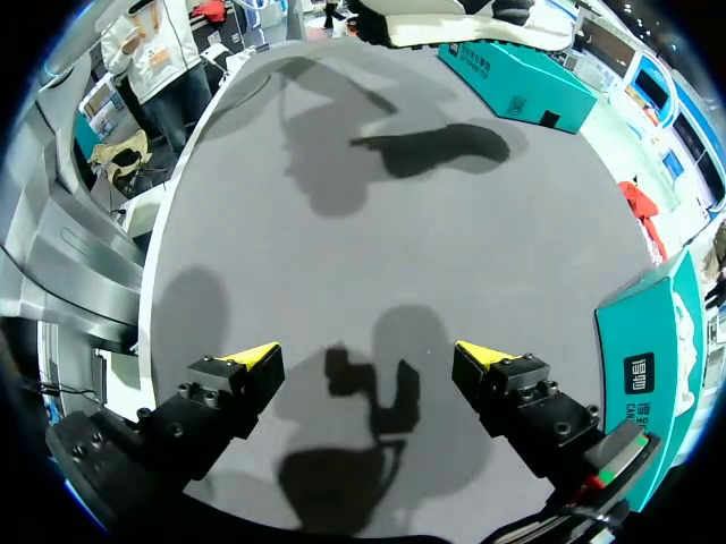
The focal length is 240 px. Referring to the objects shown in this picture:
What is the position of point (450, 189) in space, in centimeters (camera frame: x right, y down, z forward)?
(10.7, -9.2, 29.1)

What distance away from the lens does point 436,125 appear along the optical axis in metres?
0.35

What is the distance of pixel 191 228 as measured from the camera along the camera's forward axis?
0.28 meters

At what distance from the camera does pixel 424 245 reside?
0.852 ft

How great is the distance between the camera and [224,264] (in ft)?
0.83

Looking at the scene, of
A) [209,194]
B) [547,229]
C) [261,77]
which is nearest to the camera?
[547,229]

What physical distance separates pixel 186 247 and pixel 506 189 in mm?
457

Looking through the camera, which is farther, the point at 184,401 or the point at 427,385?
the point at 427,385

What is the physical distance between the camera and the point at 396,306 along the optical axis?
0.767 ft

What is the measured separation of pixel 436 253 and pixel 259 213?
21.9 centimetres

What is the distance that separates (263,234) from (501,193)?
0.32 metres

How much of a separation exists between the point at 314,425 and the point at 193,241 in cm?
27.5

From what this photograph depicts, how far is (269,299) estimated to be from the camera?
236 mm

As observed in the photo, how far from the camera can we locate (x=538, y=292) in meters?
0.23

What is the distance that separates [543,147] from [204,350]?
2.096 ft

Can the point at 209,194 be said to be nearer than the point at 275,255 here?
No

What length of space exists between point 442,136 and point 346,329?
12.54 inches

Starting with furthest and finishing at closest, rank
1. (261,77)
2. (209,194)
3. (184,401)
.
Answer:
(261,77)
(209,194)
(184,401)

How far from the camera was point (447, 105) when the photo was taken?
0.38 metres

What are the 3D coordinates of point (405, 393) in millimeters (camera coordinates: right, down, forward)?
(35, 126, 200)

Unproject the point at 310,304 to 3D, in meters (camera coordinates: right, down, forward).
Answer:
(-0.059, 0.044, 0.235)

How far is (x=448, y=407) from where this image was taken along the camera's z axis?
192 mm

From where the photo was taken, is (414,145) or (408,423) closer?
(408,423)
